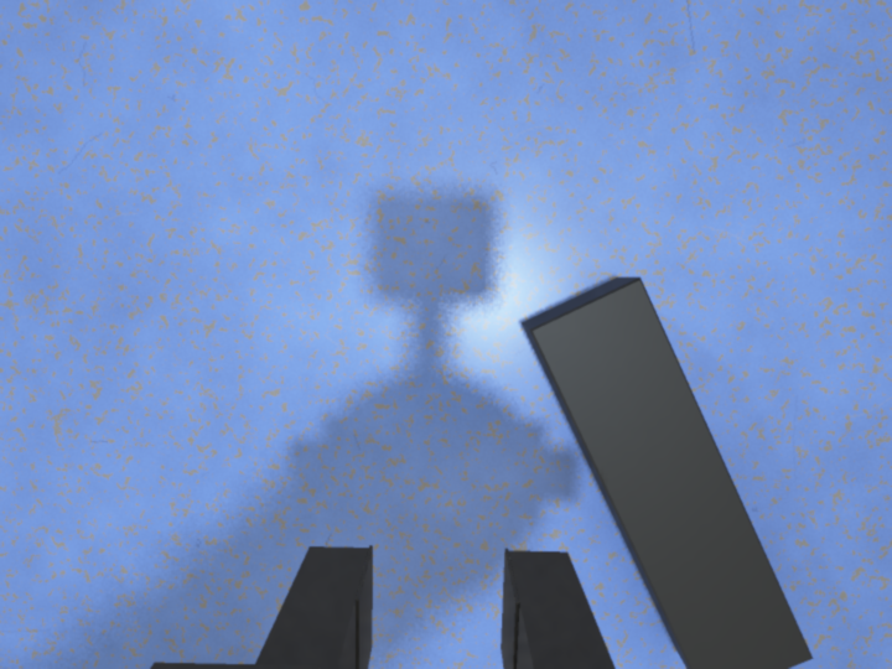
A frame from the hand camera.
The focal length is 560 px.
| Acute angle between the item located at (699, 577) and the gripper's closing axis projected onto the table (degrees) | 63° |
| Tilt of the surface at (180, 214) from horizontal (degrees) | 0° |
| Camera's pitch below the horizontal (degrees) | 84° |
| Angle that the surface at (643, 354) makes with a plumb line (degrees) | 90° |
